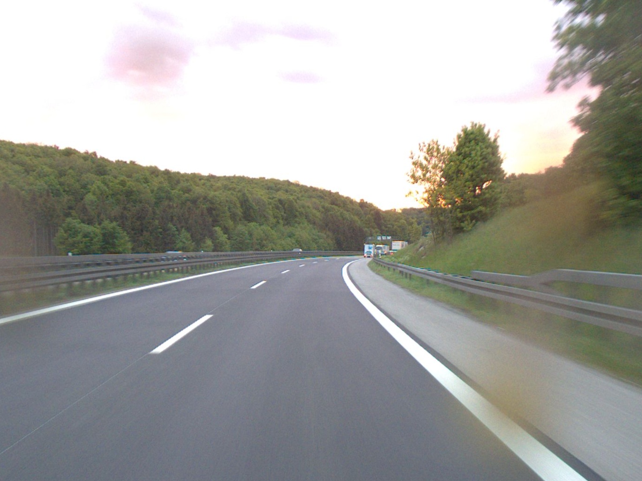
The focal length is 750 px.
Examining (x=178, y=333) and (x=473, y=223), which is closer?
(x=178, y=333)

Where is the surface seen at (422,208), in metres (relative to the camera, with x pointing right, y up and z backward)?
(8.26, 2.44, -61.34)

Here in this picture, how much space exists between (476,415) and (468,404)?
0.63 meters

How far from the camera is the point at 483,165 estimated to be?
5806cm

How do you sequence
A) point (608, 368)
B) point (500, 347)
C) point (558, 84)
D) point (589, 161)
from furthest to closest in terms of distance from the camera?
point (558, 84), point (589, 161), point (500, 347), point (608, 368)

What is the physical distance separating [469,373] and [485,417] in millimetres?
2536

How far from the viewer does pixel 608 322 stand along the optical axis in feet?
34.8

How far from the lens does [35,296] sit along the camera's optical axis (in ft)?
70.8

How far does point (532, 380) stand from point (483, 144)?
51433mm

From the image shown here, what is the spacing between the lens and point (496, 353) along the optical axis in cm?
1153

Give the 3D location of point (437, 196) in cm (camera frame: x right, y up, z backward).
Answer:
(951, 345, -6170)

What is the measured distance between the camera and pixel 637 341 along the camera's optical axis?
1082cm

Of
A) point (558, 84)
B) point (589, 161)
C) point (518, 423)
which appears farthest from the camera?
point (558, 84)

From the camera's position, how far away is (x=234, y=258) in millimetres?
59318

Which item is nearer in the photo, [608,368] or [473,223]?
[608,368]

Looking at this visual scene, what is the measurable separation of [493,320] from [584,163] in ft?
34.8

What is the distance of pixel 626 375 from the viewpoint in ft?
30.8

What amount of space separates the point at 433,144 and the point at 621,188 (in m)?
32.2

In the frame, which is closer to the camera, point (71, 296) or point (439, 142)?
point (71, 296)

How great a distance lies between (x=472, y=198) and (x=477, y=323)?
147 feet

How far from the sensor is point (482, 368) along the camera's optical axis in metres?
10.0

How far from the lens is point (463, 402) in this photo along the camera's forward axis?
7.78m

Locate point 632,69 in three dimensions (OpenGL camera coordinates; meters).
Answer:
(8.57, 4.48, -20.89)
